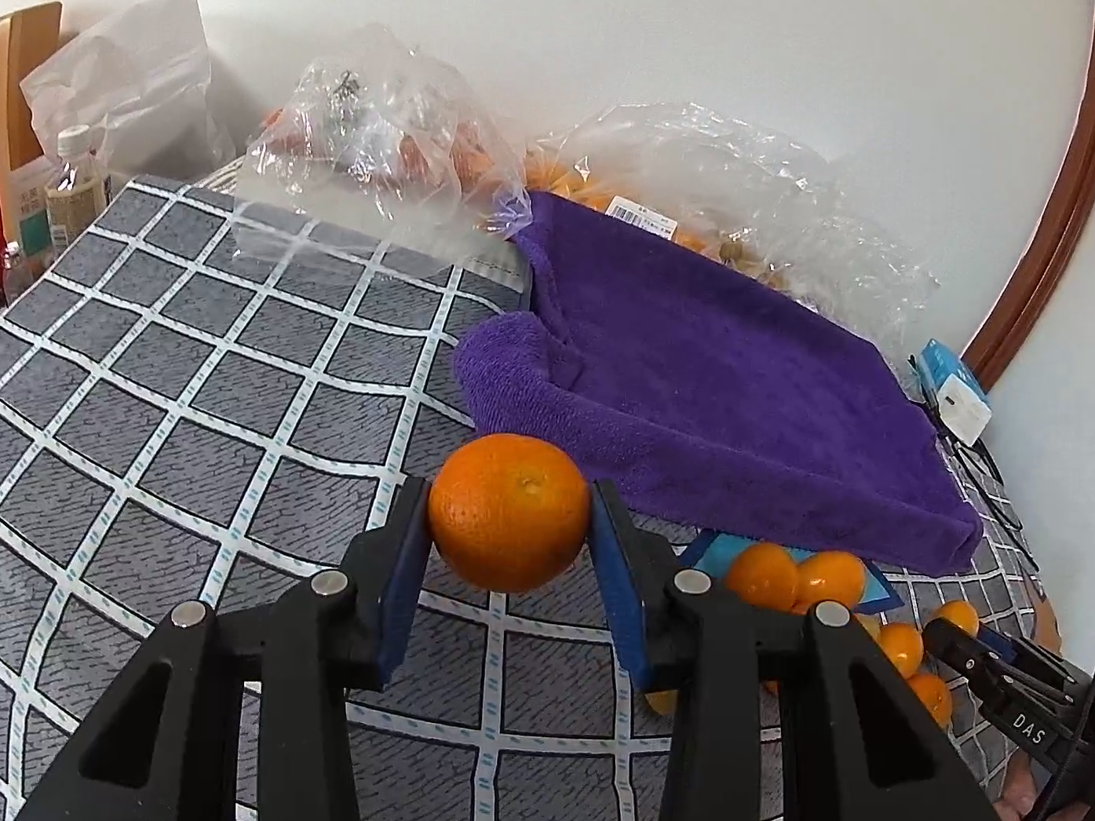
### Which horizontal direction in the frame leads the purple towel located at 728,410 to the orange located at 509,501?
left

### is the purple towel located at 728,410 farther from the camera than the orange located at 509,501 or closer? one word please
farther

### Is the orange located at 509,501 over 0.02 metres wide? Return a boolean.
true

